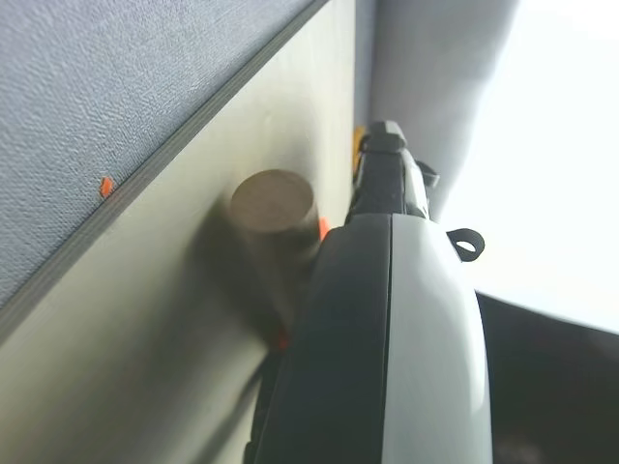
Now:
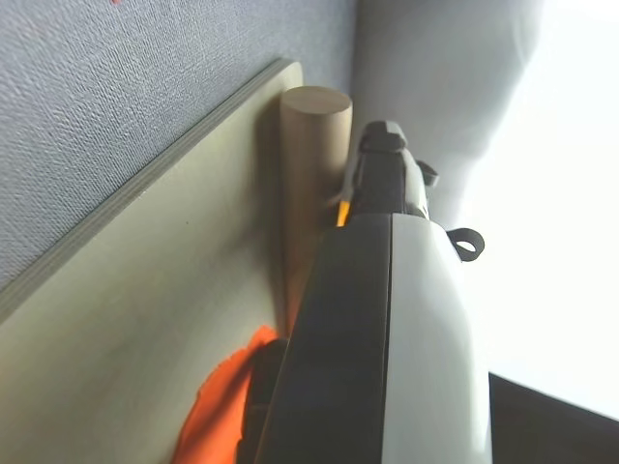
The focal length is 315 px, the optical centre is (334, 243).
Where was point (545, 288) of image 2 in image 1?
[550, 208]
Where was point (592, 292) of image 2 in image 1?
[593, 206]
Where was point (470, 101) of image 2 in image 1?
[477, 28]
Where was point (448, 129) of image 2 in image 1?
[459, 55]
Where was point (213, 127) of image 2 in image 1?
[311, 16]
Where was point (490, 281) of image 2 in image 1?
[501, 207]
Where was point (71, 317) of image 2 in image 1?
[252, 117]
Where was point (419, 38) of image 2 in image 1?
out of view
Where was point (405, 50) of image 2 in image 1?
out of view
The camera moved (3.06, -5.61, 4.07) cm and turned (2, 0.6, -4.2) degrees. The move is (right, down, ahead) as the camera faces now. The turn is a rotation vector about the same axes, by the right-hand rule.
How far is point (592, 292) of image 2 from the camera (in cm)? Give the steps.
Same point in image 1: (593, 206)
Lens distortion: too large to triangulate
Depth ≈ 29.9 cm
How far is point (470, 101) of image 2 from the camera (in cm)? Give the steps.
Same point in image 1: (477, 28)
Lens distortion: too large to triangulate
Depth ≈ 19.5 cm
